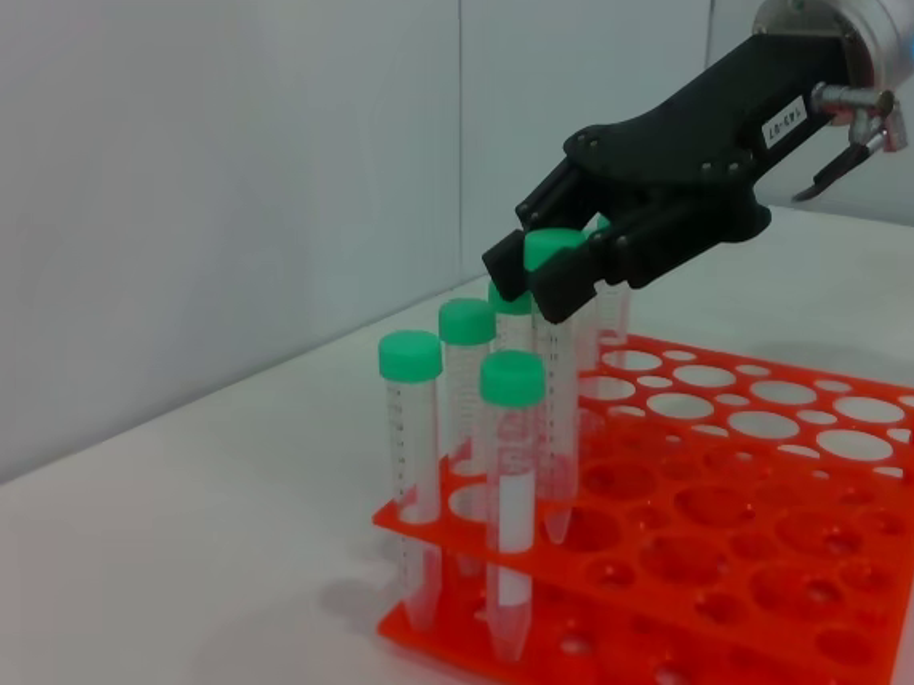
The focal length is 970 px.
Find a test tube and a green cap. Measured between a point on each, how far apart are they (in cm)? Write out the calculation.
Test tube: at (407, 352), depth ≈ 32.3 cm
Green cap: at (509, 373), depth ≈ 31.1 cm
Gap across the image ≈ 3.4 cm
Depth gap = 32.3 - 31.1 = 1.2 cm
Total distance = √(gap across the image² + depth gap²) = √(3.4² + 1.2²) = 3.6 cm
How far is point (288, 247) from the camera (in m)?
0.577
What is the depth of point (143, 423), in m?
0.524
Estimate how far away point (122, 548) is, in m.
0.420
